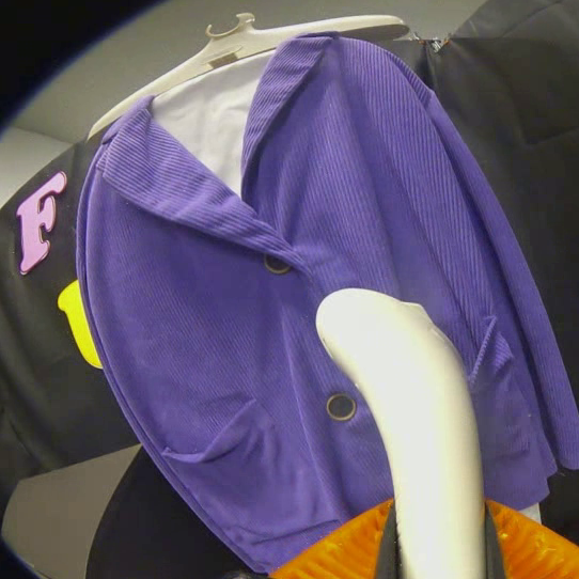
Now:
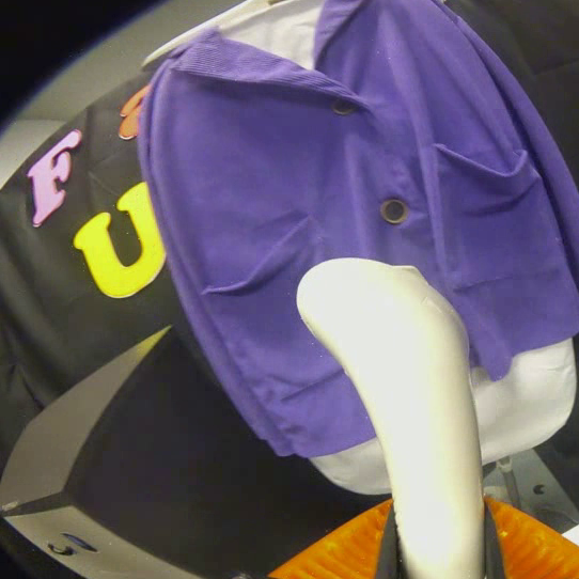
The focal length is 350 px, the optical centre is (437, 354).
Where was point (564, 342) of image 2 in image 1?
[534, 505]
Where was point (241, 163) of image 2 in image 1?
[178, 325]
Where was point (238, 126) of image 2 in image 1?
[170, 275]
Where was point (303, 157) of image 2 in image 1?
[241, 326]
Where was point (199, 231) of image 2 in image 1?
[148, 393]
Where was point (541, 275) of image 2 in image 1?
[507, 451]
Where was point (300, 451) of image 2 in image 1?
hidden
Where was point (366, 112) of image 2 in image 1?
[302, 275]
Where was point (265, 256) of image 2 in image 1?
[216, 435]
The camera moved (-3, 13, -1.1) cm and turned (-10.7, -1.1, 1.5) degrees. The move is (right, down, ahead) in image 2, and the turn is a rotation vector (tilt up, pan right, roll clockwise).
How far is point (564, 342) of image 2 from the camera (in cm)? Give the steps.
Match in image 1: (534, 505)
Lens distortion: too large to triangulate
Estimated depth ≈ 36.2 cm
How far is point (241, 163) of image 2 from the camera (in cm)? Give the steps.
Match in image 1: (178, 325)
Lens distortion: too large to triangulate
Estimated depth ≈ 22.7 cm
